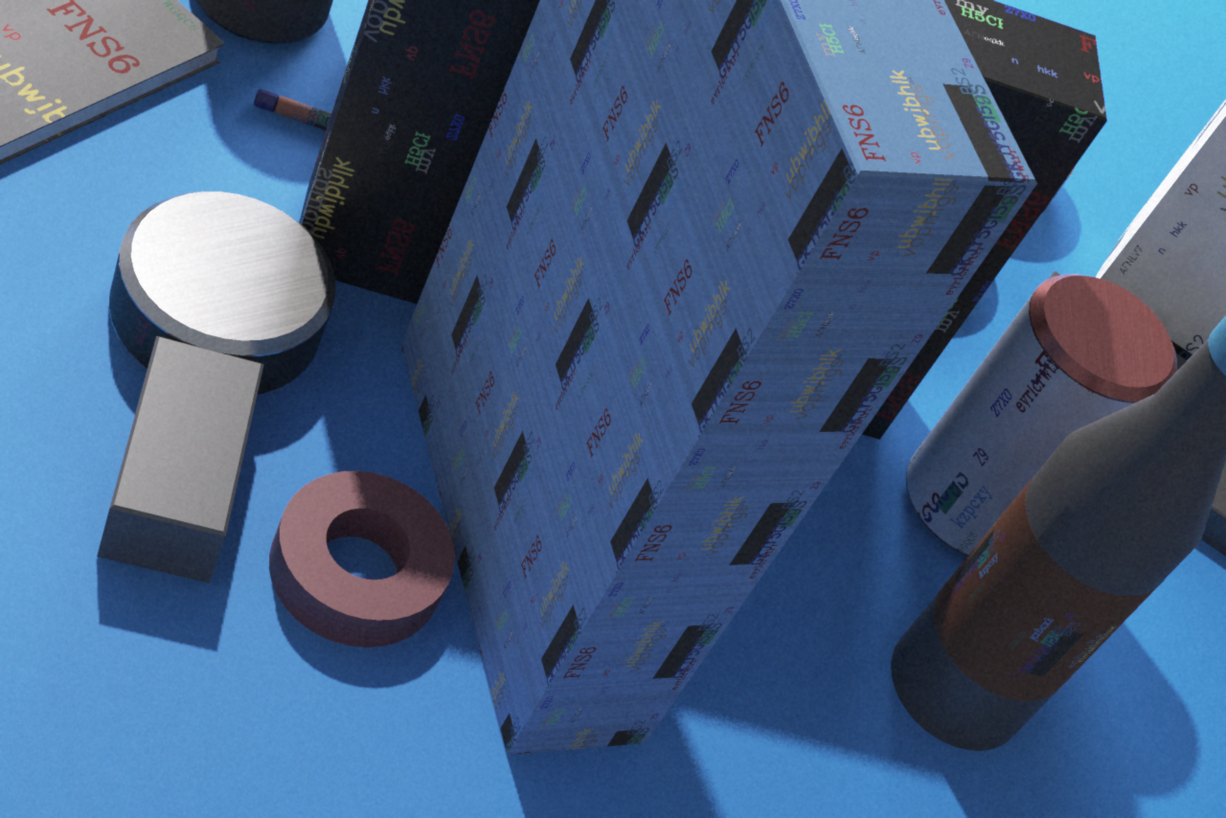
The z-distance from the camera to the block near <182, 461> is 73.0 cm.
Relative to the camera, the can near <1035, 400> sits at a depth of 80.8 cm.
The spot at <973, 243> appears at a camera distance of 55.5 cm.
Between the spot at <1144, 173> and the spot at <386, 151>, the nearer to the camera turns out to be the spot at <386, 151>.
Measured from the camera, the farther of the spot at <1073, 547> and the spot at <696, 15> is the spot at <1073, 547>.
The block near <182, 461> and the can near <1035, 400> are 33.3 cm apart.
The range from the camera to the spot at <1202, 524> is 71.8 cm.
